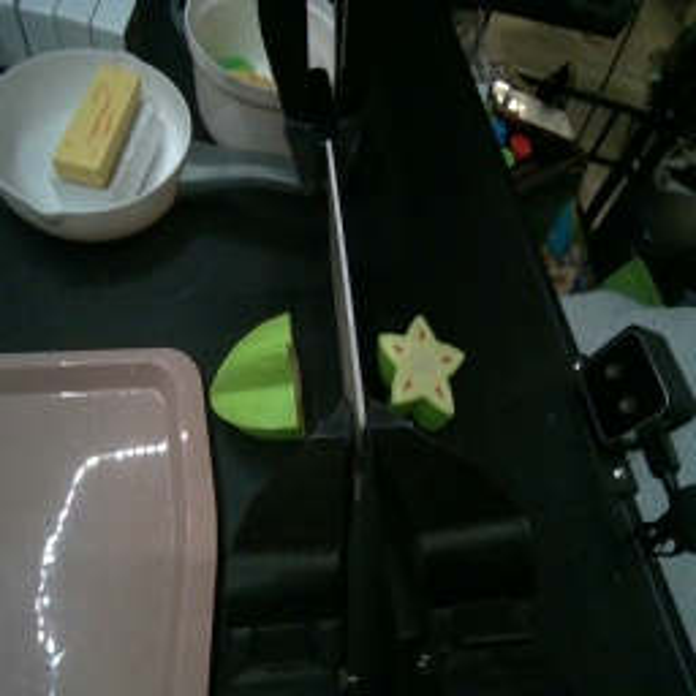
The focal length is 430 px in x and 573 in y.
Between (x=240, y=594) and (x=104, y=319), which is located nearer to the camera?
(x=240, y=594)

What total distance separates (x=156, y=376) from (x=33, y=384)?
0.200 feet

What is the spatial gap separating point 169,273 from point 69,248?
62 mm

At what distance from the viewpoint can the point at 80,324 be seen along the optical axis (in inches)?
9.25

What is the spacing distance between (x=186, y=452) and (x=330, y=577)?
159 millimetres

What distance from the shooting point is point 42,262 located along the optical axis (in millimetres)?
251

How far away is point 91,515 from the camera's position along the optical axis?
7.66 inches

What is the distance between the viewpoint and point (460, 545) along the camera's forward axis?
0.071 meters

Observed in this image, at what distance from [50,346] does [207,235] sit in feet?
0.332

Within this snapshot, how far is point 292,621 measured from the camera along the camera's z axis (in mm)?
70

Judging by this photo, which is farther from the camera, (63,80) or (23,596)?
(63,80)

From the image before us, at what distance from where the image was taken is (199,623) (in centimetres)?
17.8

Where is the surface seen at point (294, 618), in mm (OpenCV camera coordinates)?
(-9, 33, 70)

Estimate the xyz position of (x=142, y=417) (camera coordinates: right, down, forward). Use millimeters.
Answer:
(-105, 25, 217)

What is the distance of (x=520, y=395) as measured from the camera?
27.4 centimetres

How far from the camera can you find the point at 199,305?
0.252 meters

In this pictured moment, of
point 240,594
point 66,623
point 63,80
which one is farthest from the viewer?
point 63,80

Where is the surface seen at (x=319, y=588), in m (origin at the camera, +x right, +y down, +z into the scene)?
(-0.005, 0.029, 0.070)

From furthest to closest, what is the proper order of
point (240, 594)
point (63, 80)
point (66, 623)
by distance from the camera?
point (63, 80) > point (66, 623) > point (240, 594)

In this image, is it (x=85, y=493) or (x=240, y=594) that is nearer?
(x=240, y=594)

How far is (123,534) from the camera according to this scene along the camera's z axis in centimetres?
19.4

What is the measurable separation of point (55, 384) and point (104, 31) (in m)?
0.201

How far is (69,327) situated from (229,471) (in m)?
0.111
